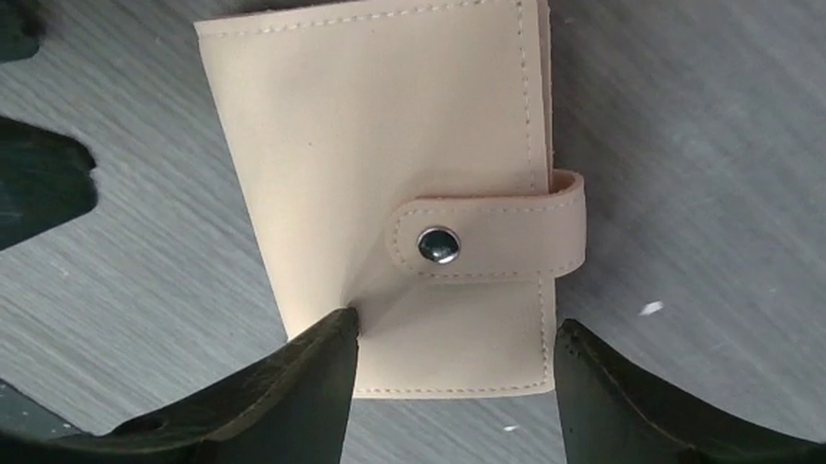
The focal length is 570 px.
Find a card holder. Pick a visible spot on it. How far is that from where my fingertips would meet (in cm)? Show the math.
Where the fingertips would meet: pixel (452, 327), depth ≈ 14.9 cm
Card holder: pixel (385, 121), depth ≈ 11.9 cm
Ahead = object depth - fingertip depth = 11.9 - 14.9 = -3.0 cm
Right of the fingertips ≈ -1.4 cm
Down from the fingertips ≈ -4.7 cm
Straight-line distance = √(ahead² + right² + down²) = √((-3.0)² + (-1.4)² + (-4.7)²) = 5.7 cm
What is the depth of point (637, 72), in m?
0.125
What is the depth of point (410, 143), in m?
0.120
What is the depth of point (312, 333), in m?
0.126
